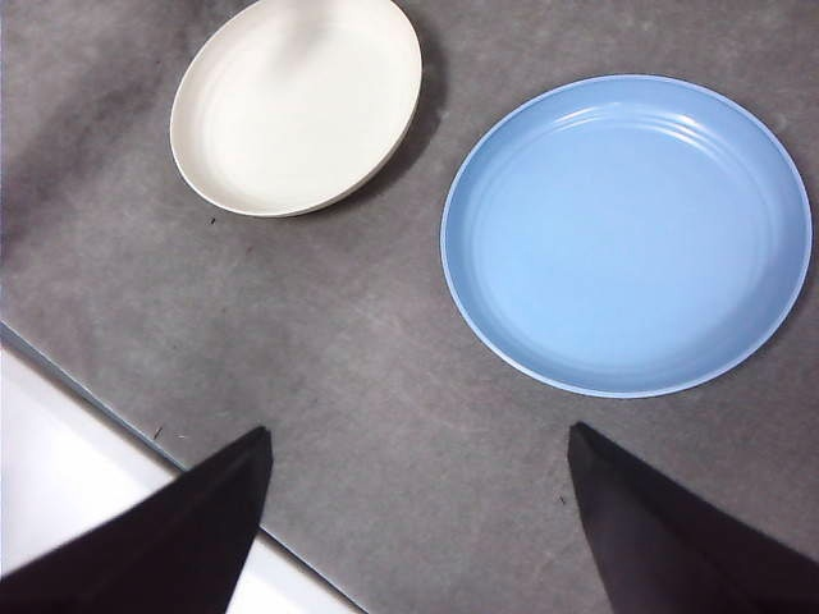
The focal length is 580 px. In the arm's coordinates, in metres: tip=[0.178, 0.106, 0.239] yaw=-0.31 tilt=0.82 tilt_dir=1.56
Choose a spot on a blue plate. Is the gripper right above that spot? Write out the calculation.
Blue plate: pixel (627, 230)
Going straight down, the gripper lands at: (537, 508)
Gap right in the picture ≈ 0.067 m
Gap up in the picture ≈ 0.156 m
Picture right, in the arm's axes = (cos(yaw), sin(yaw)) = (cos(-0.31), sin(-0.31)) = (0.952, -0.305)
Picture up, in the arm's axes = (-sin(yaw), cos(yaw)) = (0.305, 0.952)
Move = gap right × picture right + gap up × picture up = 0.067 × (0.952, -0.305) + 0.156 × (0.305, 0.952) = (0.111, 0.128) m
New position = tip + move = (0.178, 0.106) + (0.111, 0.128) = (0.289, 0.234) m
Length of the move = √(0.111² + 0.128²) = 0.169 m
Lined up (within 0.02 m)? 0.169 ≥ 0.02, so no
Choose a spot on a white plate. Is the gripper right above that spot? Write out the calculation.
White plate: pixel (297, 104)
Going straight down, the gripper lands at: (537, 508)
Gap right in the picture ≈ -0.157 m
Gap up in the picture ≈ 0.294 m
Picture right, in the arm's axes = (cos(yaw), sin(yaw)) = (cos(-0.31), sin(-0.31)) = (0.952, -0.305)
Picture up, in the arm's axes = (-sin(yaw), cos(yaw)) = (0.305, 0.952)
Move = gap right × picture right + gap up × picture up = -0.157 × (0.952, -0.305) + 0.294 × (0.305, 0.952) = (-0.060, 0.328) m
New position = tip + move = (0.178, 0.106) + (-0.060, 0.328) = (0.118, 0.434) m
Length of the move = √((-0.060)² + 0.328²) = 0.333 m
Lined up (within 0.02 m)? 0.333 ≥ 0.02, so no
